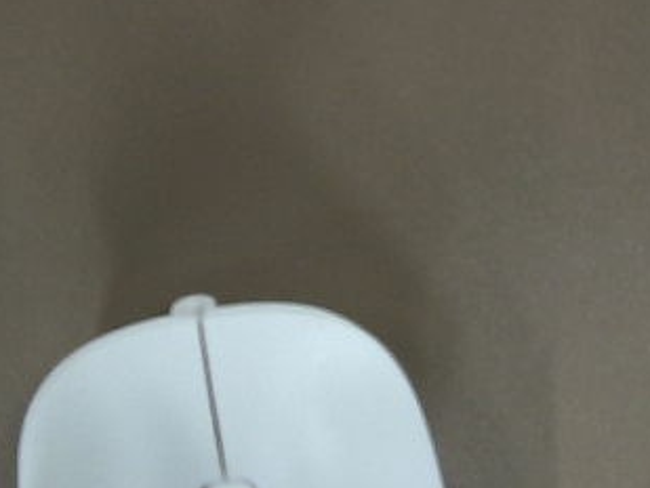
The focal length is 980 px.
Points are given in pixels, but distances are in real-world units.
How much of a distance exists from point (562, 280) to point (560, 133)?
0.074 feet

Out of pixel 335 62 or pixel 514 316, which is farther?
pixel 514 316

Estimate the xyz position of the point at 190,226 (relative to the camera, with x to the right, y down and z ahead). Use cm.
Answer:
(-1.8, -0.2, 13.3)

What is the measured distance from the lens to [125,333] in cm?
12.2

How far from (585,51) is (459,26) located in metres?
0.018

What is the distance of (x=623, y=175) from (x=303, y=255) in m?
0.046

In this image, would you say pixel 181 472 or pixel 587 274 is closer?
pixel 181 472

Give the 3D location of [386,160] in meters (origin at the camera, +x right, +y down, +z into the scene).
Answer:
(0.008, -0.011, 0.134)

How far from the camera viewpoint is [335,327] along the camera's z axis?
126 millimetres

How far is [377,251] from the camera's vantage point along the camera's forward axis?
139 millimetres

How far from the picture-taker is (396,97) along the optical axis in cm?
13.1

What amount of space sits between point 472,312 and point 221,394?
4.2 cm

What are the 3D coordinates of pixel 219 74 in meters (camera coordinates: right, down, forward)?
(-0.014, -0.022, 0.125)

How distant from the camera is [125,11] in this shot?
0.393 ft

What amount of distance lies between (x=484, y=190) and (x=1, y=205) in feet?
0.217

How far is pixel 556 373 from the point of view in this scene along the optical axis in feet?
0.500

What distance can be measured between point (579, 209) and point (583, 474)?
0.046 meters

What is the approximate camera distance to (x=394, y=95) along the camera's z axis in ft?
0.428

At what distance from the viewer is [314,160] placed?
0.132m

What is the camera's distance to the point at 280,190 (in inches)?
5.24

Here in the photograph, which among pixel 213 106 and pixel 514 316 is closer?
pixel 213 106
